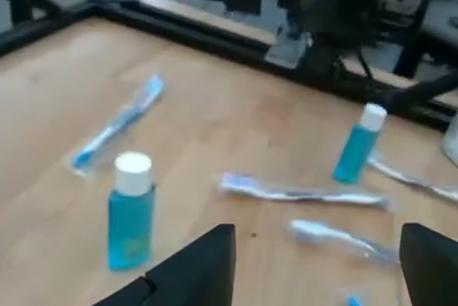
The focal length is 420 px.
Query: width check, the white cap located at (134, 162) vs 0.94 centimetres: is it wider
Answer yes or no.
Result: yes
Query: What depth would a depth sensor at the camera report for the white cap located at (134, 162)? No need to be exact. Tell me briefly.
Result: 26 centimetres.
